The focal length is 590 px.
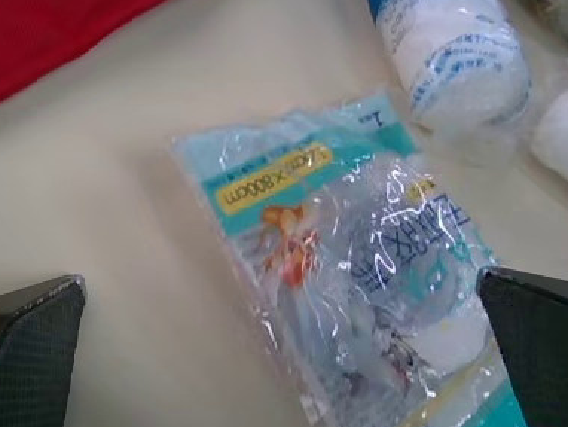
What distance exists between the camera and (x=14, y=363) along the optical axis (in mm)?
68

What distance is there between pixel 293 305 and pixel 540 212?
94 millimetres

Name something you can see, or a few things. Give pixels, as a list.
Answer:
- clear teal packet [376,323]

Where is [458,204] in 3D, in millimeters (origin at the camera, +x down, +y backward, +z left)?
(-2, -155, -45)

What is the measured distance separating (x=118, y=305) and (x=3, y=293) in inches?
0.76

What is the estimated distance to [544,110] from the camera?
7.63 inches

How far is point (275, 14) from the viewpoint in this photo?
154mm

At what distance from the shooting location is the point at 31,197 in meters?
0.10

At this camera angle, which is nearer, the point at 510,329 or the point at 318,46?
the point at 510,329

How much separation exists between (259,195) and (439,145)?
63mm

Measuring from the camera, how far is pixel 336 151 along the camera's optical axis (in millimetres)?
140

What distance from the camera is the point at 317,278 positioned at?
0.399 ft

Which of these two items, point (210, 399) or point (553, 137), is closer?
point (210, 399)

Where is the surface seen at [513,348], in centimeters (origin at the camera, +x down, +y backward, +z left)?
(2.1, -9.4, -3.6)

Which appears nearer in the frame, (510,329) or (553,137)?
(510,329)

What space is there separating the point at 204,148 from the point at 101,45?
3.1 cm

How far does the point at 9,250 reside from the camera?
9.5 cm

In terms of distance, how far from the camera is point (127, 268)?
0.344 ft
